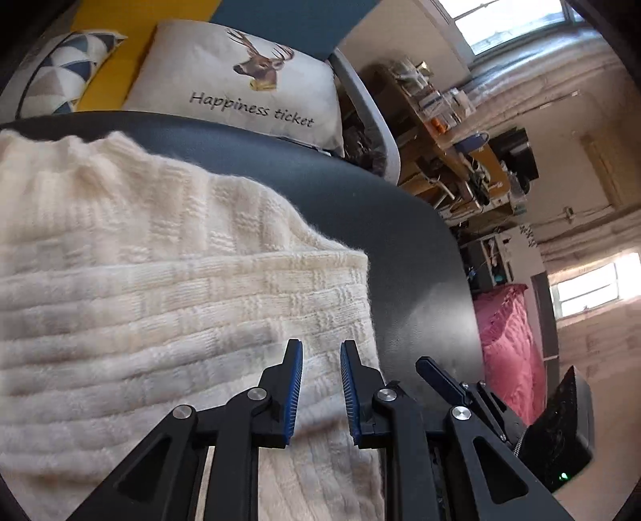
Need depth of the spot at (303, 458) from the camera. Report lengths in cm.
Maybe 13.5 cm.
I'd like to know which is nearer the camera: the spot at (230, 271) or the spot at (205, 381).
The spot at (205, 381).
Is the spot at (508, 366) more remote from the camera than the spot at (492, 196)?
Nope
